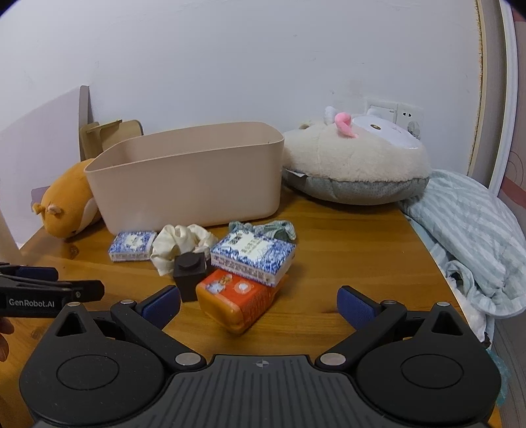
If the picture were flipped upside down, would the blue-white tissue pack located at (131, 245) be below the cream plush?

No.

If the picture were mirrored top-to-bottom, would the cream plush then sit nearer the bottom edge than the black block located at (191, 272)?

Yes.

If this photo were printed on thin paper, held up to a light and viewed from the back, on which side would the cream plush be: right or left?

Left.

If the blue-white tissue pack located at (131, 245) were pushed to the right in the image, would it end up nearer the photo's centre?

Yes.

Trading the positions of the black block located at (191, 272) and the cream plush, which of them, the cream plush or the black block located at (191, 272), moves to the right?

The black block.

